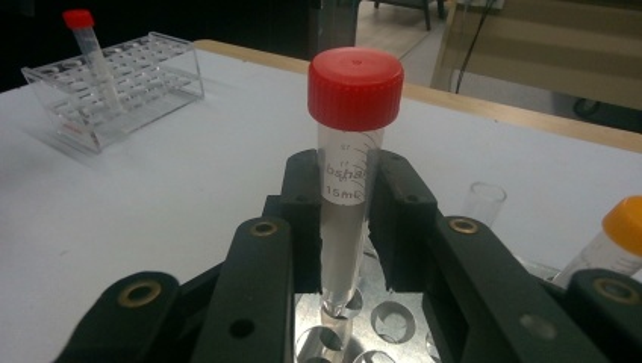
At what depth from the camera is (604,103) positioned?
1915 millimetres

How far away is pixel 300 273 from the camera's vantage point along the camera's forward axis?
8.2 cm

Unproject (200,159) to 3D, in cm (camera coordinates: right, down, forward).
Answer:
(-12.5, -2.3, 34.3)

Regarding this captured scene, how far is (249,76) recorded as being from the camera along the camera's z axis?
51.1cm

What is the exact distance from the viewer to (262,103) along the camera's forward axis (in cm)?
44.2

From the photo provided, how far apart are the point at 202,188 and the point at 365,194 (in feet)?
0.831

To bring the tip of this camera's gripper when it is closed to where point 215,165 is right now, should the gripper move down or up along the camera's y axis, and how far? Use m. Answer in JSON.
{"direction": "up", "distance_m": 0.022}

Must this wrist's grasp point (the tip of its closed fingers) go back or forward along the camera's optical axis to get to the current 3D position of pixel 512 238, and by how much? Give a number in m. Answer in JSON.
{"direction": "forward", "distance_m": 0.160}

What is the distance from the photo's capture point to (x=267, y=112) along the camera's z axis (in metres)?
0.423

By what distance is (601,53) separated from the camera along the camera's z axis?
1.190m

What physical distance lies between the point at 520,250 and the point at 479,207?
0.155 meters

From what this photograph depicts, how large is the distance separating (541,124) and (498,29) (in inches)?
42.14

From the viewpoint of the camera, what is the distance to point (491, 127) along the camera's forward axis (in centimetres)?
40.7

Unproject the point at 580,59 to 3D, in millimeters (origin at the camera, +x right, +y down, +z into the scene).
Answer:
(978, -458, 1228)

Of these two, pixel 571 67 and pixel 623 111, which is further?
pixel 623 111

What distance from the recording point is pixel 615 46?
45.69 inches

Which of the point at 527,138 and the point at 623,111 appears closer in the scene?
the point at 527,138

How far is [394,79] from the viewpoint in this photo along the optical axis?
64 mm

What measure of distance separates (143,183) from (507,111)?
49.2 cm

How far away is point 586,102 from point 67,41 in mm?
2433

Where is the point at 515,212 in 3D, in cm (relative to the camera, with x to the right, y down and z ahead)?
(17.6, 2.8, 29.5)

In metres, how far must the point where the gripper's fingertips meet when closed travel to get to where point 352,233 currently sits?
0.019

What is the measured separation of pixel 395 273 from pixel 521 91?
2.457 meters

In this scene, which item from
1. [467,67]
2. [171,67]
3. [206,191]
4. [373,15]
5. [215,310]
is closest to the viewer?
[215,310]

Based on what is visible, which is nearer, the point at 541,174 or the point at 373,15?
the point at 541,174

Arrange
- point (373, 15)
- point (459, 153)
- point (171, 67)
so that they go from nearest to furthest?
1. point (459, 153)
2. point (171, 67)
3. point (373, 15)

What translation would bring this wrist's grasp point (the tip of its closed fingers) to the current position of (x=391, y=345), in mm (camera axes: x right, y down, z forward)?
(19, 59, 17)
